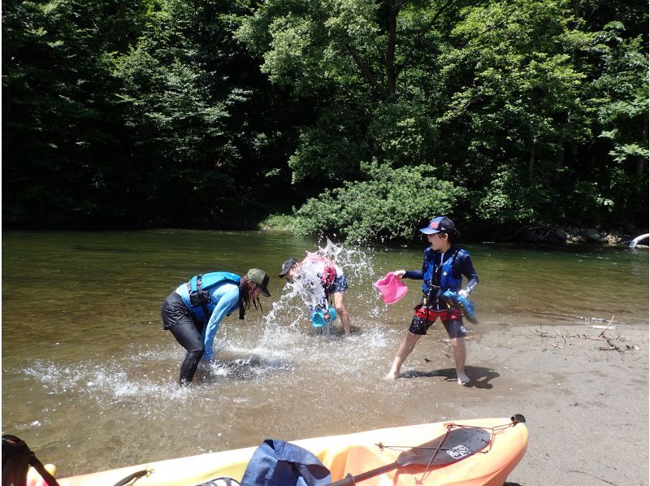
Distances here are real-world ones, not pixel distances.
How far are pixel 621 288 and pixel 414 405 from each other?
28.5ft

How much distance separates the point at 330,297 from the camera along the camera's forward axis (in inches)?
309

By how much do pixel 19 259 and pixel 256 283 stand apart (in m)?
11.0

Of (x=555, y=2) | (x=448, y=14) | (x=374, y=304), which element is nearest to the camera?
(x=374, y=304)

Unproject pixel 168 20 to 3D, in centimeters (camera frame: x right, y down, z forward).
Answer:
(-936, -1330, 2873)

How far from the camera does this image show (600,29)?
2441 cm

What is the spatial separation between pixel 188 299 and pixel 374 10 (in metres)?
18.3

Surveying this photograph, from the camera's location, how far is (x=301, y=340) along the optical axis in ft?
23.2

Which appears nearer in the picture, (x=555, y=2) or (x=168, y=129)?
(x=555, y=2)

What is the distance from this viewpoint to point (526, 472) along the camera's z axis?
3.57 meters

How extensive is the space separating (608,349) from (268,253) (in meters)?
10.8

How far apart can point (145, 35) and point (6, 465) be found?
3133cm

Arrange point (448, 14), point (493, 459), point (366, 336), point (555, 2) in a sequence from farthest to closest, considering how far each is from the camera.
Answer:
point (448, 14), point (555, 2), point (366, 336), point (493, 459)

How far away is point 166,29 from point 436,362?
94.7ft

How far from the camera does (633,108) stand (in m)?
19.7

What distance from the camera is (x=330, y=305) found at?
24.7 feet

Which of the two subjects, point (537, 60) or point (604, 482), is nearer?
point (604, 482)

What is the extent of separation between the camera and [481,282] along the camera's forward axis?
11422mm

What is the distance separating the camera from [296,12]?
2119 cm

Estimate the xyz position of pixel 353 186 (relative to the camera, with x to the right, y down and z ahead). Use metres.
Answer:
(1.21, -2.38, 20.20)

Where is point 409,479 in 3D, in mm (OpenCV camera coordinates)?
(530, 1478, 2996)

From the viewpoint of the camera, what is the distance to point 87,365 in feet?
18.9

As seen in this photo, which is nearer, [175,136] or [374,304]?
[374,304]
